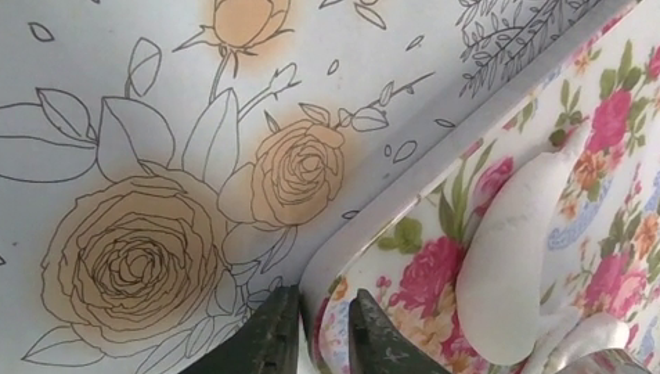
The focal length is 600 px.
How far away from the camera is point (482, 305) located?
18.5 centimetres

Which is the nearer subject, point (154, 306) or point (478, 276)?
point (154, 306)

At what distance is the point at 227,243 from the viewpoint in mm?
133

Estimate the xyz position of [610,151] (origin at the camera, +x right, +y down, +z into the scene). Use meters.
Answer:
(0.103, -0.013, 0.219)

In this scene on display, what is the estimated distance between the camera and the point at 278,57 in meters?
0.125

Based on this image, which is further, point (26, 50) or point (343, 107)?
point (343, 107)

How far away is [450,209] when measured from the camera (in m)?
0.169

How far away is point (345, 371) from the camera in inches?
6.62

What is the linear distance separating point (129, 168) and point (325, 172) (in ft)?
0.157

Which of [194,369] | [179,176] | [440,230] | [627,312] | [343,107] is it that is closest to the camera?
[194,369]

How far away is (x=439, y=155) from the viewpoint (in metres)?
0.158

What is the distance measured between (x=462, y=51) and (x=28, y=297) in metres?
0.118

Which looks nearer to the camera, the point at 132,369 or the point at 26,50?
the point at 26,50

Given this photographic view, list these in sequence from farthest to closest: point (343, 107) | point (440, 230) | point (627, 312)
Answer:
point (627, 312) > point (440, 230) > point (343, 107)

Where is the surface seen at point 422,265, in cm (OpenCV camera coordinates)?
(2.7, 2.3, 17.0)

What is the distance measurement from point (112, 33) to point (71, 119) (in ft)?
0.054

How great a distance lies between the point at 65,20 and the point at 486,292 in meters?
0.138

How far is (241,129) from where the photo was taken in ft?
0.412

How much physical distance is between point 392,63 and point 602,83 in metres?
0.091

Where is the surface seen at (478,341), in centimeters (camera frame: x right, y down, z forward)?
(4.9, 5.1, 19.4)

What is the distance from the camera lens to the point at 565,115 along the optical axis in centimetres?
18.9

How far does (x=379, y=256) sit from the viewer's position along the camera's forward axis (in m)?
0.157

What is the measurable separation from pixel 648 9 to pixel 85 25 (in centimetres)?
17.7
